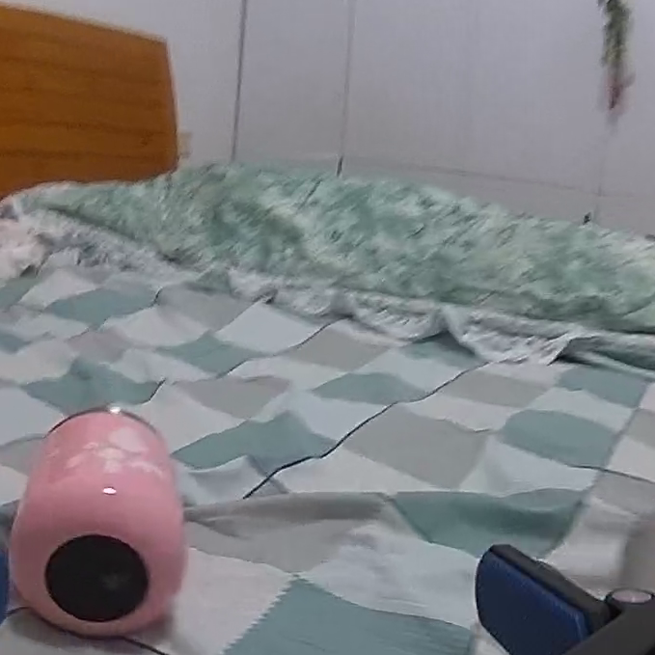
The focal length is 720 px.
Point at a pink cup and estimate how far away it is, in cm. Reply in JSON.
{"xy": [97, 532], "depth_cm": 29.1}
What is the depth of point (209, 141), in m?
2.385
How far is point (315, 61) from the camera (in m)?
2.248
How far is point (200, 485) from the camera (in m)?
0.445
